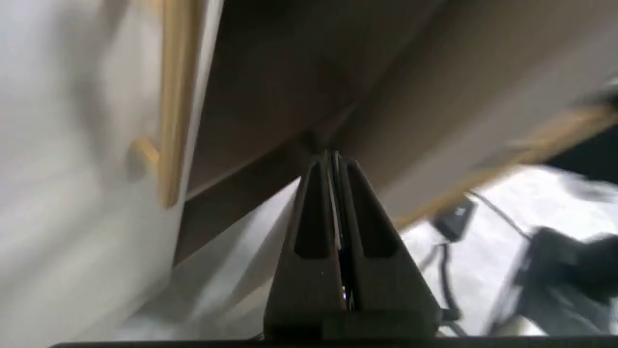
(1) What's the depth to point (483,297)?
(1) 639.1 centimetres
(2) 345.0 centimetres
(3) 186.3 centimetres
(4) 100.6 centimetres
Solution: 4
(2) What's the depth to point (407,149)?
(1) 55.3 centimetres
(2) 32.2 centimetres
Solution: 1
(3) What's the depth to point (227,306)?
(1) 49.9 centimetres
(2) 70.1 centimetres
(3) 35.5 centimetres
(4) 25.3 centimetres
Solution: 2
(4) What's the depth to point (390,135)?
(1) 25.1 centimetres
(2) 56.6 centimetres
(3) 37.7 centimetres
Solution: 2
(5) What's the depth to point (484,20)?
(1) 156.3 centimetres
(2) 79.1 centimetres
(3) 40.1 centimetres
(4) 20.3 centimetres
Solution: 3
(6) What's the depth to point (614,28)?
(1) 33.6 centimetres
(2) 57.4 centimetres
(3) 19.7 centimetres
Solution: 1
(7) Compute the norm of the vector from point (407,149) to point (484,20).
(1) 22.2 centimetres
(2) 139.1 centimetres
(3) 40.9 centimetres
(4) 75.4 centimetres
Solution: 1
